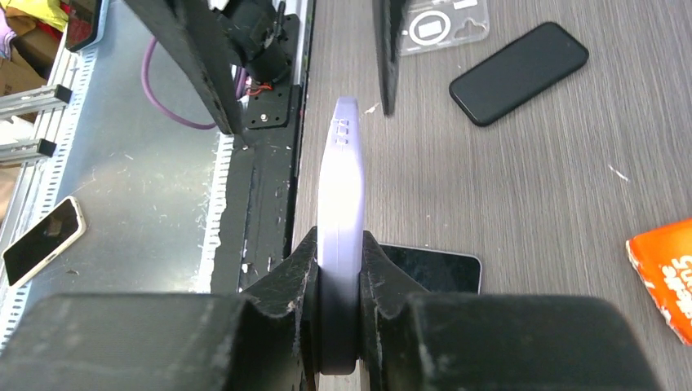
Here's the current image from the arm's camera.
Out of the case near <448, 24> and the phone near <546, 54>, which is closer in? the phone
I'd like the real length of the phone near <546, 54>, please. 153 mm
